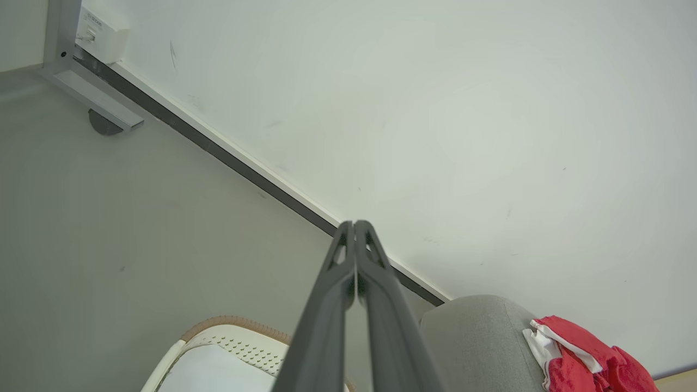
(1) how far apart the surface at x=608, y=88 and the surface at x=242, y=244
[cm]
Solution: 87.1 cm
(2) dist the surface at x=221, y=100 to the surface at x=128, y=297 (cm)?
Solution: 46.2 cm
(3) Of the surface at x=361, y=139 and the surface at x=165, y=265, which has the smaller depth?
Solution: the surface at x=165, y=265
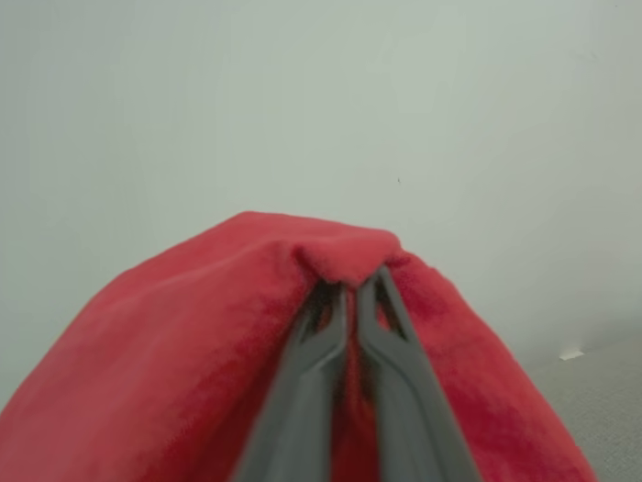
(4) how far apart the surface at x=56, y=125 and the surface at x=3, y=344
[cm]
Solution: 26.3 cm
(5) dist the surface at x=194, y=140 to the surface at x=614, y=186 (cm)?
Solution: 90.5 cm
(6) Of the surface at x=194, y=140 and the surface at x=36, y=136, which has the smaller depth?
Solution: the surface at x=36, y=136
